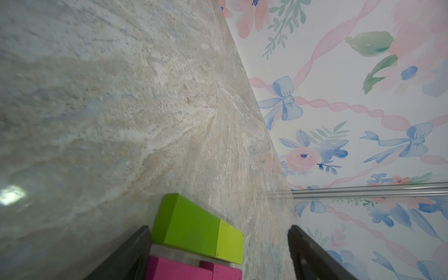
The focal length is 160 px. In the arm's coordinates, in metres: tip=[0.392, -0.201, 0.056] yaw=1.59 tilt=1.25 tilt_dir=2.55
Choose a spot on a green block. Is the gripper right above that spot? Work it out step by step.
Green block: at (197, 232)
Where the gripper would land: (185, 229)
Gap right in the image ≈ 0.014 m
Gap up in the image ≈ -0.002 m
Image right, in the arm's axes = (cos(yaw), sin(yaw)) = (cos(1.59), sin(1.59)) = (-0.019, 1.000)
Image up, in the arm's axes = (-sin(yaw), cos(yaw)) = (-1.000, -0.019)
Move = gap right × image right + gap up × image up = 0.014 × (-0.019, 1.000) + (-0.002) × (-1.000, -0.019) = (0.002, 0.014) m
New position = tip + move = (0.392, -0.201) + (0.002, 0.014) = (0.394, -0.187) m
Distance to move = √(0.002² + 0.014²) = 0.014 m
Lined up (within 0.02 m)? 0.014 < 0.02, so yes
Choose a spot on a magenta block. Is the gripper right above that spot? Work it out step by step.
Magenta block: at (189, 268)
Where the gripper would land: (185, 229)
Gap right in the image ≈ 0.008 m
Gap up in the image ≈ -0.022 m
Image right, in the arm's axes = (cos(yaw), sin(yaw)) = (cos(1.59), sin(1.59)) = (-0.019, 1.000)
Image up, in the arm's axes = (-sin(yaw), cos(yaw)) = (-1.000, -0.019)
Move = gap right × image right + gap up × image up = 0.008 × (-0.019, 1.000) + (-0.022) × (-1.000, -0.019) = (0.022, 0.008) m
New position = tip + move = (0.392, -0.201) + (0.022, 0.008) = (0.414, -0.193) m
Distance to move = √(0.022² + 0.008²) = 0.023 m
Lined up (within 0.02 m)? 0.023 ≥ 0.02, so no
